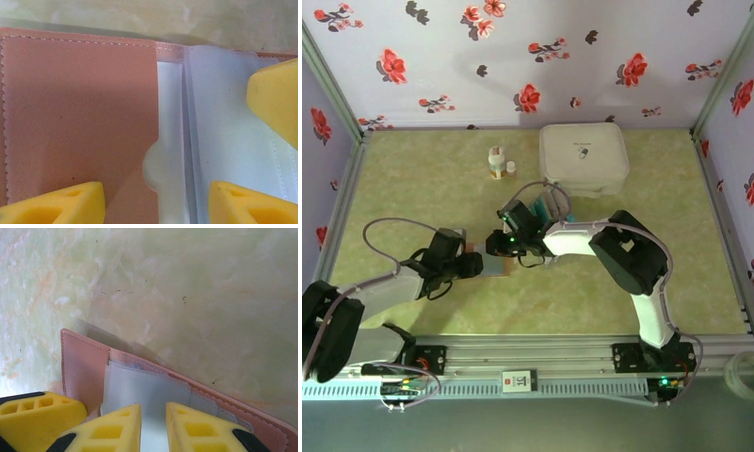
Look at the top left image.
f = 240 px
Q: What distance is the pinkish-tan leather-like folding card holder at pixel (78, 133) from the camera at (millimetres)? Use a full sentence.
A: The pinkish-tan leather-like folding card holder at pixel (78, 133) appears at a camera distance of 91 millimetres.
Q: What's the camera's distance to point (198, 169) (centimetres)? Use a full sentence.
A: Point (198, 169) has a depth from the camera of 11.1 centimetres.
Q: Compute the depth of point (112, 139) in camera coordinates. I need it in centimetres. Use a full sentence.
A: The distance between the lens and point (112, 139) is 9.5 centimetres.
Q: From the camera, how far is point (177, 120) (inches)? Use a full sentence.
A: Point (177, 120) is at a depth of 4.2 inches.
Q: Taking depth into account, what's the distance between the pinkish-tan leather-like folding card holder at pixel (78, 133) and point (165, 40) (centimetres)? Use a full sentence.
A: The pinkish-tan leather-like folding card holder at pixel (78, 133) and point (165, 40) sit about 5.7 centimetres from each other.
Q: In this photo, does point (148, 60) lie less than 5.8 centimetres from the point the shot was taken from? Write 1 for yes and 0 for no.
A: 0
